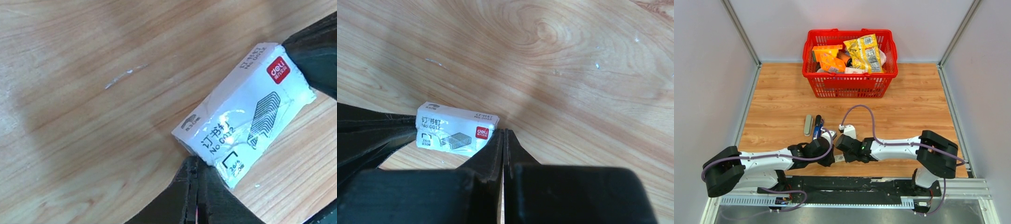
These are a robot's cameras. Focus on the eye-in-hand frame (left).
Not the length, the width: how wide is the small white staple box at (243, 114)? Answer in meters. -> 0.032 meters.
Measure longest side of the small white staple box at (243, 114). Answer in meters. -> 0.053 meters.
What's the depth of the small white staple box at (243, 114) in this frame? Answer in meters. -> 0.134 meters.
